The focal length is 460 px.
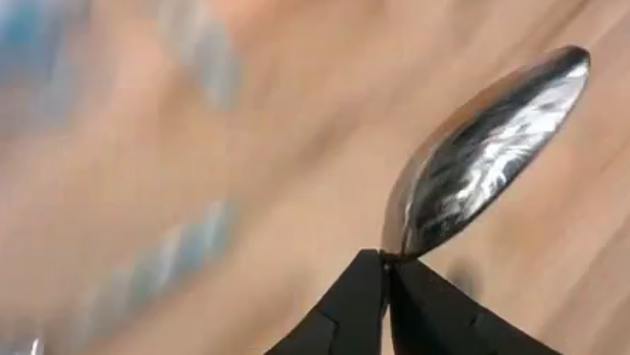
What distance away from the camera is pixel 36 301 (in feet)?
1.049

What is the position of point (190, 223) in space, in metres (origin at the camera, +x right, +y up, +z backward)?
(-0.093, -0.035, -0.351)

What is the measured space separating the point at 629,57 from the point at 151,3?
0.486 metres

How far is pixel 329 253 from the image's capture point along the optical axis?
36.5cm

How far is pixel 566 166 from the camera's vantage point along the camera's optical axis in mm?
430

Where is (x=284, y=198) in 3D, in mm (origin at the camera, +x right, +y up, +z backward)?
(-24, -17, -370)

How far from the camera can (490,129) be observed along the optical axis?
107mm

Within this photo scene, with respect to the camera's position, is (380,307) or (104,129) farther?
(104,129)

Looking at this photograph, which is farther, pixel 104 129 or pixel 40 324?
pixel 104 129

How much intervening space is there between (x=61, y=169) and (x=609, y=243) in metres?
0.475

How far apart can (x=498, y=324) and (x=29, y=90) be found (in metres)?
0.382

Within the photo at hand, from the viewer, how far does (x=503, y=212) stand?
1.326 ft

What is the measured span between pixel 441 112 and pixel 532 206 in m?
0.121

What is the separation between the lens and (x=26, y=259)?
32.5 centimetres

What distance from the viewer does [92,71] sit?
366 millimetres

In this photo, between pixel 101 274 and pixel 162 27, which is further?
pixel 162 27

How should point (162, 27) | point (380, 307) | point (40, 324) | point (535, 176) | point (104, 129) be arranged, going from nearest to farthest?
point (380, 307)
point (40, 324)
point (104, 129)
point (162, 27)
point (535, 176)

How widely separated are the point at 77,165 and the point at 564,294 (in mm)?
416

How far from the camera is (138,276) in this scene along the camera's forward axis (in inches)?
13.21

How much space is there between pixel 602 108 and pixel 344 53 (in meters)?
0.276

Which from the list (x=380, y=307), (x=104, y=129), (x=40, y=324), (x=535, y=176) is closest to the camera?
(x=380, y=307)

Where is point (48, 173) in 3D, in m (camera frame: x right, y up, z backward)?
(-0.191, 0.002, -0.342)

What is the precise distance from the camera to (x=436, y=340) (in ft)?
0.217
